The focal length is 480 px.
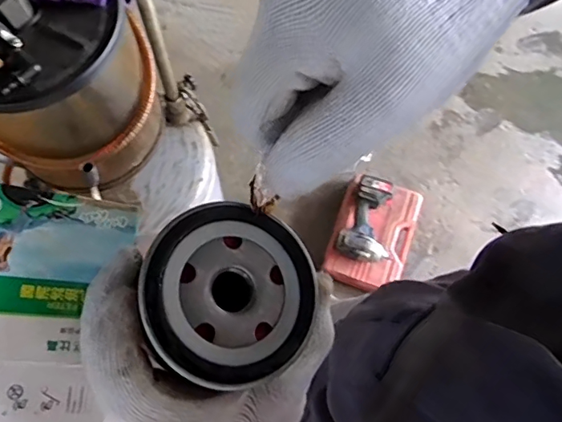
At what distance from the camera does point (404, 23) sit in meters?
0.166

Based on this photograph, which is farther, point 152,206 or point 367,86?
point 152,206

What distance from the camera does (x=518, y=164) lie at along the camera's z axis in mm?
1826

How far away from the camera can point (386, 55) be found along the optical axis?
0.169 meters

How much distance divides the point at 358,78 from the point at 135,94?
0.571 metres

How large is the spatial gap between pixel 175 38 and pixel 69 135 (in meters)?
1.465

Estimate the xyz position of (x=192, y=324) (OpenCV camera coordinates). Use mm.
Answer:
(-36, 45, 192)

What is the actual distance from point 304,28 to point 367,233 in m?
1.421

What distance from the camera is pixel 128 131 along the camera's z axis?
0.698 metres

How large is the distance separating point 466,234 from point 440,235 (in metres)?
0.086

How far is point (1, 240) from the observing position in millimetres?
212

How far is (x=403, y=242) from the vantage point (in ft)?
5.350

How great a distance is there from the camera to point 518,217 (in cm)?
173.9

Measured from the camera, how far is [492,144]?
1854 mm

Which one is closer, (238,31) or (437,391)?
(437,391)

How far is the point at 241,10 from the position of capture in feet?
7.024

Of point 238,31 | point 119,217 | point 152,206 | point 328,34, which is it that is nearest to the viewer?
point 328,34

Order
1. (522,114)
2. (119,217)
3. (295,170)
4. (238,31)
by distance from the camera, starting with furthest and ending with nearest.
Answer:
(238,31) > (522,114) > (119,217) > (295,170)

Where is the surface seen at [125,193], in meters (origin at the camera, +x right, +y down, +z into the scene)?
(-0.299, -0.033, 0.914)

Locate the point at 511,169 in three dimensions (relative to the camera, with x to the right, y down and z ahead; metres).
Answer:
(0.835, -0.150, 1.815)

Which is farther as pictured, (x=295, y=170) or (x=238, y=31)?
(x=238, y=31)

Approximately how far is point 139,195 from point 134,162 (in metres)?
0.139

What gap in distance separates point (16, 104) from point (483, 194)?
1577mm
